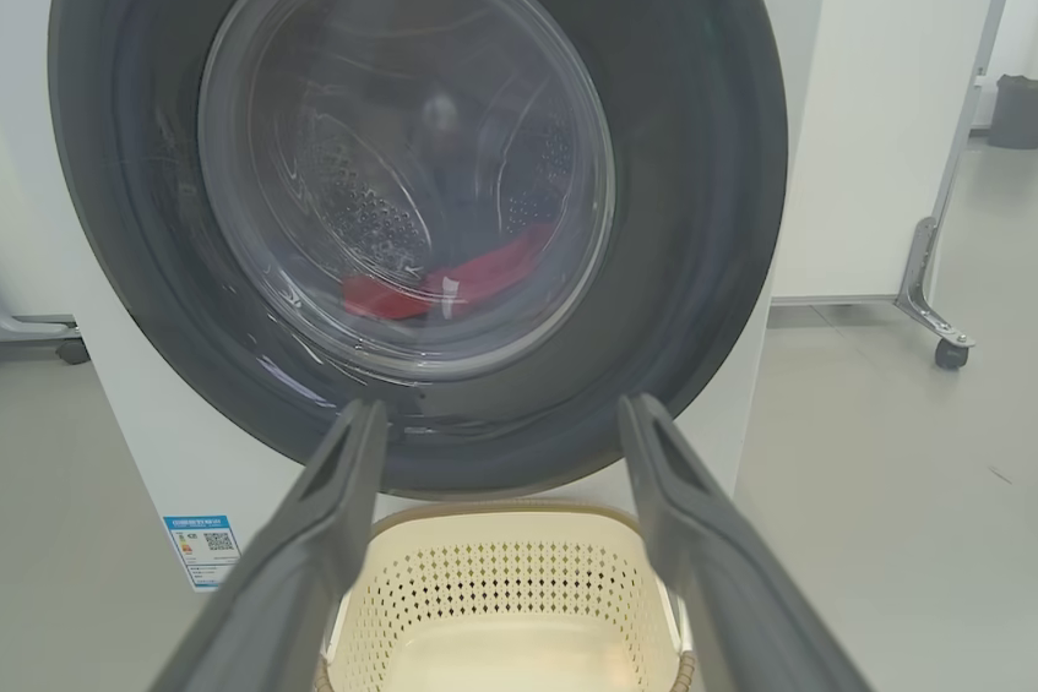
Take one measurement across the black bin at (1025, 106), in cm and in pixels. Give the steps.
Real span ≈ 25.5 cm
Edges: (1017, 148), (1031, 80)
Apparent span = √((1031 - 1017)² + (148 - 80)²) = 69 px
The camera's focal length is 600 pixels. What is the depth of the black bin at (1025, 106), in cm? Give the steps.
Depth = focal length × real span / apparent span = 600 × 25.5 / 69 = 221.7 cm
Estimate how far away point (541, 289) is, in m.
0.474
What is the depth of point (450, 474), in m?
0.451
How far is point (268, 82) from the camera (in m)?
0.410
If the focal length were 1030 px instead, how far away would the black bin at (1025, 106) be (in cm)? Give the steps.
Depth = focal length × real span / apparent span = 1030 × 25.5 / 69 = 380.7 cm
